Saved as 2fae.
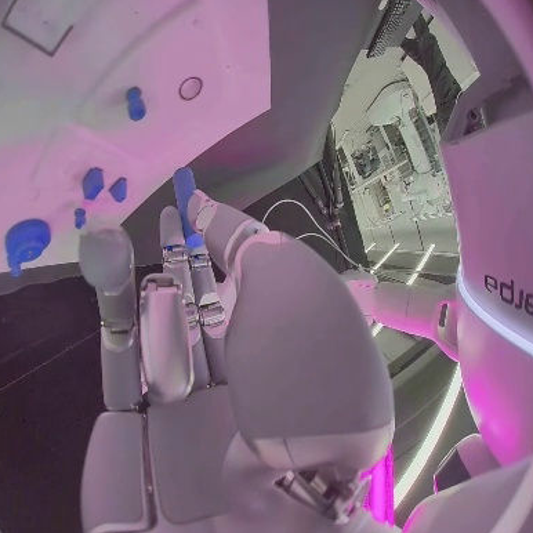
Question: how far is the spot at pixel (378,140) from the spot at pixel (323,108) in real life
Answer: 3378 millimetres

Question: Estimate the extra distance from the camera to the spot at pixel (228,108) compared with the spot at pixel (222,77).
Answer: 43 millimetres

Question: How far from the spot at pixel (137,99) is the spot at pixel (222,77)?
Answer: 85 millimetres

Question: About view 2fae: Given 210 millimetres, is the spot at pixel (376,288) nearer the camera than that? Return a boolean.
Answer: False

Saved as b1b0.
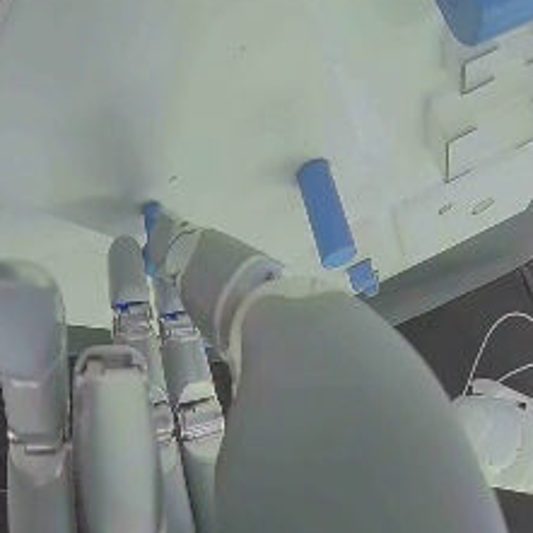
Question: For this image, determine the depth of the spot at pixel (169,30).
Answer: 91 millimetres

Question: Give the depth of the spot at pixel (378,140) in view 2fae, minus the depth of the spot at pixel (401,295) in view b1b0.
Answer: 2193 millimetres

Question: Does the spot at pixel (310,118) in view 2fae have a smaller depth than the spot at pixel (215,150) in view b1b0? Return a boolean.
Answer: False

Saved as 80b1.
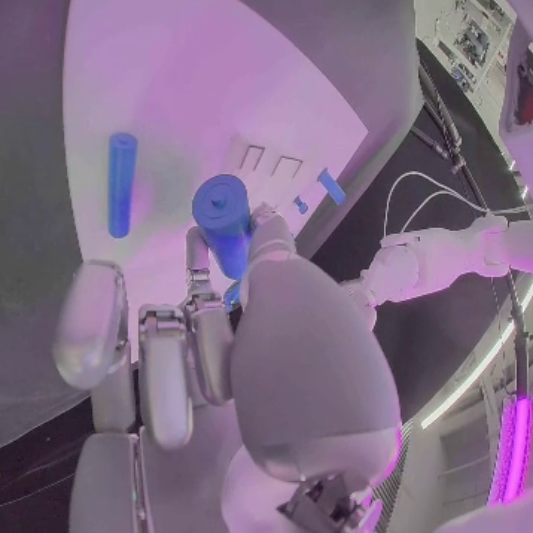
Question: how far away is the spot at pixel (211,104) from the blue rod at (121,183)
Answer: 64 millimetres

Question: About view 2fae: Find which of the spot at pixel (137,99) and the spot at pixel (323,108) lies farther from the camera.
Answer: The spot at pixel (323,108)

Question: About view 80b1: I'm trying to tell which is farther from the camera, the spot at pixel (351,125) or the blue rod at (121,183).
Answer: The spot at pixel (351,125)

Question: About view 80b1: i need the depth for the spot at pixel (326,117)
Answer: 195 millimetres

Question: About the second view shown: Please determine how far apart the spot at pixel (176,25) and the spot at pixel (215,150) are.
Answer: 53 millimetres

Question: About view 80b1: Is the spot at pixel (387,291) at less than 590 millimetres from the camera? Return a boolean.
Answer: True

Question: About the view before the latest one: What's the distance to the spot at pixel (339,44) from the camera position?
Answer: 112 millimetres

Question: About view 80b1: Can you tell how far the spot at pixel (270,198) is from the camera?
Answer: 199 millimetres

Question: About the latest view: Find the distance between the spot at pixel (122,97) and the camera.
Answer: 66 millimetres

